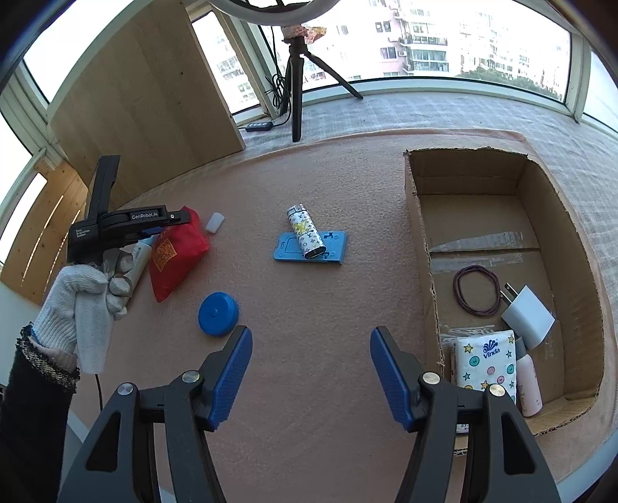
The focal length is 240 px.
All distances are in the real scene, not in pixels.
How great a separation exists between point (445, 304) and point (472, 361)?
65mm

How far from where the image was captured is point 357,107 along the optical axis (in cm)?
39.2

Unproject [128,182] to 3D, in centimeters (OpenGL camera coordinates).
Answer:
(-48.1, 22.8, -46.6)

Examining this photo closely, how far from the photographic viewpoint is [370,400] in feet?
0.57

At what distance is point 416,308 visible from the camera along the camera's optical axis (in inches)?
7.86

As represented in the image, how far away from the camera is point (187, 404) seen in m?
0.06

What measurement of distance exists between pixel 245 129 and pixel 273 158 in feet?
0.64

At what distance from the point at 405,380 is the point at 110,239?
28.0cm

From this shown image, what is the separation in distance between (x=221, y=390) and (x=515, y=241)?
0.29m

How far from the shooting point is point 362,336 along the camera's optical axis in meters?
0.20

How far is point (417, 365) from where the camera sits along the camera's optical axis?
3.20 inches

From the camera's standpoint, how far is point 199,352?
0.24 metres

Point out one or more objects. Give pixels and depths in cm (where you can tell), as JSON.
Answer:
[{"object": "tissue pack", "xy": [487, 362], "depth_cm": 12.8}, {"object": "cardboard box", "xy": [579, 271]}]

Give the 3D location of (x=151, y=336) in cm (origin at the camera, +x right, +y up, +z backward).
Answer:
(-22.4, -9.5, -27.2)

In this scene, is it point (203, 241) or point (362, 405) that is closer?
point (362, 405)

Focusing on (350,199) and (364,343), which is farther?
(350,199)

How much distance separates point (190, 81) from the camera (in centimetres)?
29.1

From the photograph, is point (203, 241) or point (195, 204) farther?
point (195, 204)
